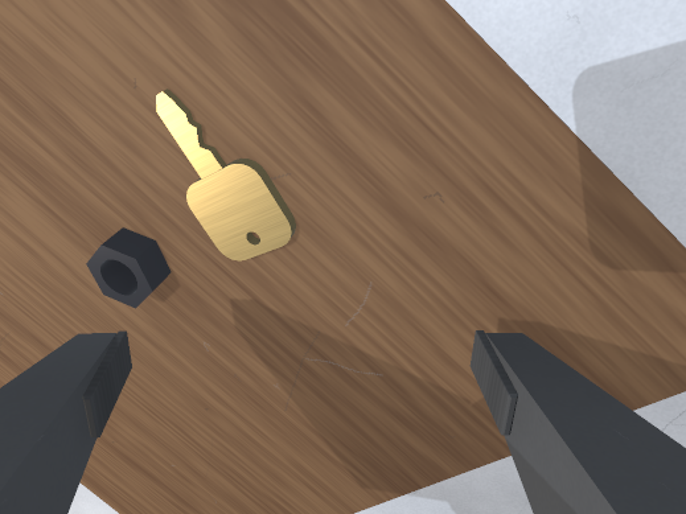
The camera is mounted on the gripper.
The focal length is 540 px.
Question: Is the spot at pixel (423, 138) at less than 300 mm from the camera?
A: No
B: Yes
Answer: B

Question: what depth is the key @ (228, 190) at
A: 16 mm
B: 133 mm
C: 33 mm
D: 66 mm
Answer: B

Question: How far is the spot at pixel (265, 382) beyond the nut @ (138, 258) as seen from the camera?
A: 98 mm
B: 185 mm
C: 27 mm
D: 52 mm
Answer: C

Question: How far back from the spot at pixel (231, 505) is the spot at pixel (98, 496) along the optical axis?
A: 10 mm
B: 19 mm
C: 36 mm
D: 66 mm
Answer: C

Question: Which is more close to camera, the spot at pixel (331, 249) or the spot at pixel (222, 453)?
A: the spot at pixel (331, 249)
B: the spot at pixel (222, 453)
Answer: A

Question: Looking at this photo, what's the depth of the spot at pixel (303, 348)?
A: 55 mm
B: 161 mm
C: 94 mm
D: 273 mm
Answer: B

